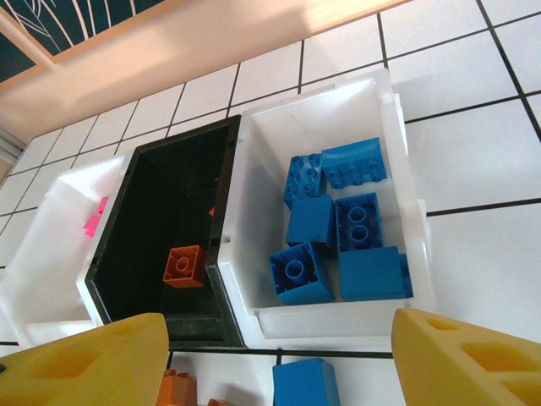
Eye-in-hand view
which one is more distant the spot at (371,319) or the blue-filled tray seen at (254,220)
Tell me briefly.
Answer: It would be the blue-filled tray seen at (254,220).
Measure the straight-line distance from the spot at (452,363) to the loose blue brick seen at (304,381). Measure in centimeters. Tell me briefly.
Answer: Looks like 15.3 cm.
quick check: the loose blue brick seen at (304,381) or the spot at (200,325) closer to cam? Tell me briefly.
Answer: Looks like the loose blue brick seen at (304,381).
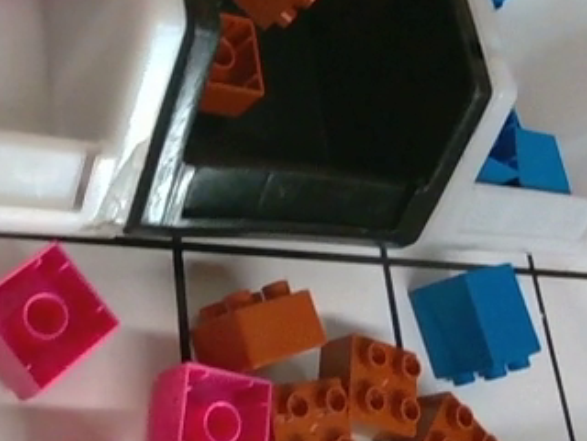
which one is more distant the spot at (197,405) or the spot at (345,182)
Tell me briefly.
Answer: It would be the spot at (345,182).
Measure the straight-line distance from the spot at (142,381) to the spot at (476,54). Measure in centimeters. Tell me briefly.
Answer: Looks like 16.0 cm.
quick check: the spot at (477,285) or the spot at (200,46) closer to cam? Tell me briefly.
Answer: Looks like the spot at (200,46).
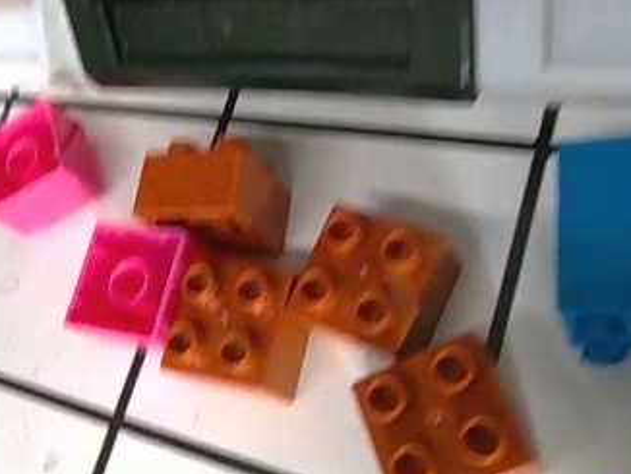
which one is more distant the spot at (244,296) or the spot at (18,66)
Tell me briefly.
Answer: It would be the spot at (18,66).
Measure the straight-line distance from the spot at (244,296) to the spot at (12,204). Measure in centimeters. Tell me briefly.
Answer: Looks like 9.3 cm.
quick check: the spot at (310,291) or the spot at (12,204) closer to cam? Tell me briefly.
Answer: Looks like the spot at (310,291).
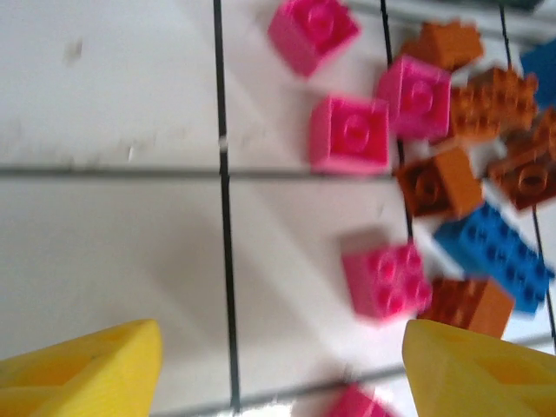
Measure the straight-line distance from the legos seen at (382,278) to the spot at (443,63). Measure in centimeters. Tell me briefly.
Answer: Looks like 11.3 cm.
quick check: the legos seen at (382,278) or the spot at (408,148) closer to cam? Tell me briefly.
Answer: Looks like the legos seen at (382,278).
